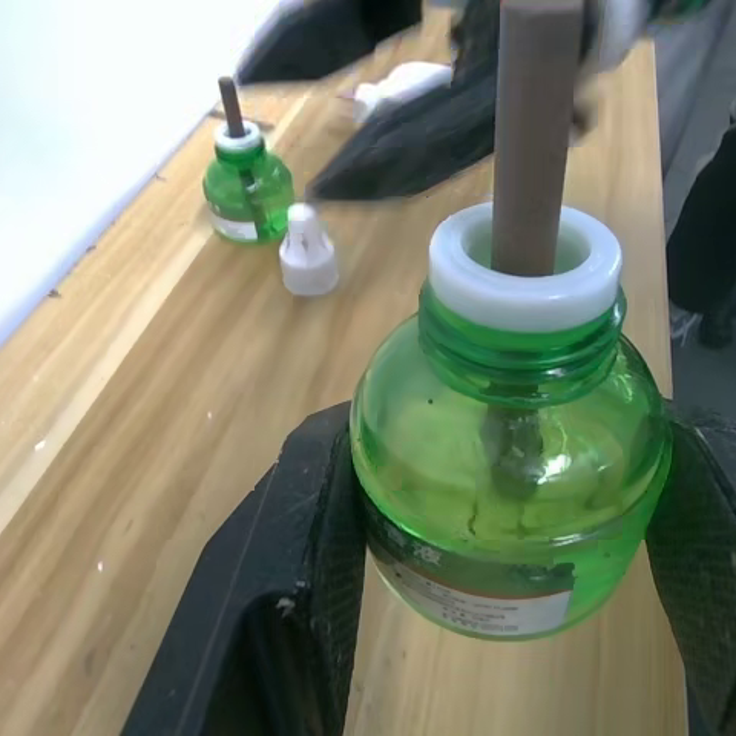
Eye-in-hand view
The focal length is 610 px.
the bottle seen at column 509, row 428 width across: 4 cm
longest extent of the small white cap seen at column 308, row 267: 4 cm
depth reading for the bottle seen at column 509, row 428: 7 cm
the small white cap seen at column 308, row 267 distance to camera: 29 cm
